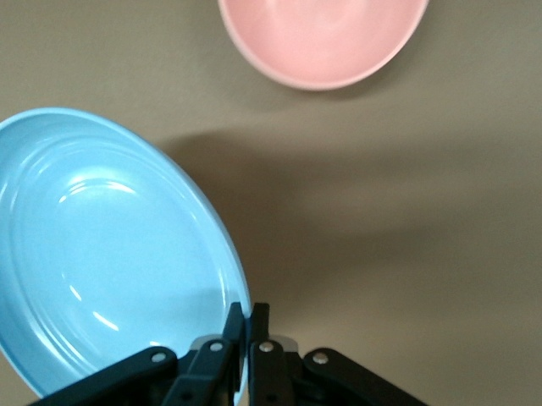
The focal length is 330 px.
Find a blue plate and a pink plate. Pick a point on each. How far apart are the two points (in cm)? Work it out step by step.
Blue plate: at (119, 262), depth ≈ 16.0 cm
Pink plate: at (309, 44), depth ≈ 25.1 cm
Offset across the image ≈ 18.4 cm
Depth offset = 25.1 - 16.0 = 9.1 cm
Straight-line distance = √(offset across the image² + depth offset²) = √(18.4² + 9.1²) = 20.5 cm
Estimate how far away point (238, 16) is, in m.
0.223
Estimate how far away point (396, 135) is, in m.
0.274
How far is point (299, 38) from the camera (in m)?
0.251
